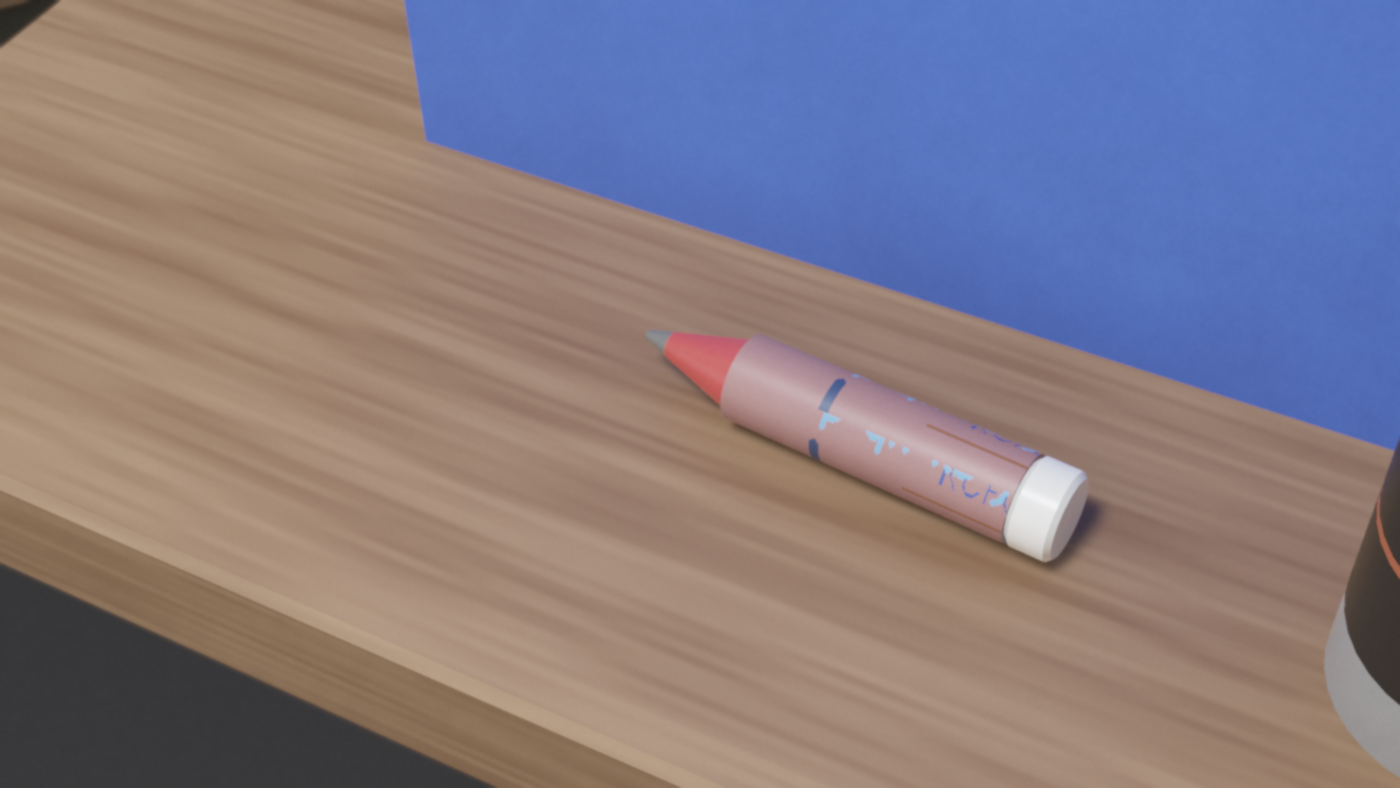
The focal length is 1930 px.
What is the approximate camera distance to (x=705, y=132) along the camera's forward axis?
0.371m

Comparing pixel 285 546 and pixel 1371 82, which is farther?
pixel 285 546

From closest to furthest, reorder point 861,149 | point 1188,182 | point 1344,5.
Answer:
point 1344,5, point 1188,182, point 861,149

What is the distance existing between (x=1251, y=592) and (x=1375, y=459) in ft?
0.133

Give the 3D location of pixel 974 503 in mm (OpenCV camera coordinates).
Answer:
(46, 18, 323)

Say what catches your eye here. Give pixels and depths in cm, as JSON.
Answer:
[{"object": "marker", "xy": [886, 438], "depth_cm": 32.9}]

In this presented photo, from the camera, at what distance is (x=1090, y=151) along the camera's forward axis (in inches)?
13.05

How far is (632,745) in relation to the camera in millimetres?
305

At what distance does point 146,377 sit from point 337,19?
11.6 cm

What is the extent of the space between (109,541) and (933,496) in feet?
0.475

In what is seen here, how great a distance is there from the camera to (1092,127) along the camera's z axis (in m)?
0.328

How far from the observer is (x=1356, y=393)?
1.115 feet

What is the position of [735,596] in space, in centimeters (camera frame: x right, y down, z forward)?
(0.6, 3.4, 32.5)

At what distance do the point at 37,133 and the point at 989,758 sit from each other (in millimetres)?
247

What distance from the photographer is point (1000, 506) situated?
0.321 meters

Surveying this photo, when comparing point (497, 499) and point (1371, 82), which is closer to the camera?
point (1371, 82)

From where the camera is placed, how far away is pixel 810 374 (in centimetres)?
33.8

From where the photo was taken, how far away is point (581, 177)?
0.396 meters
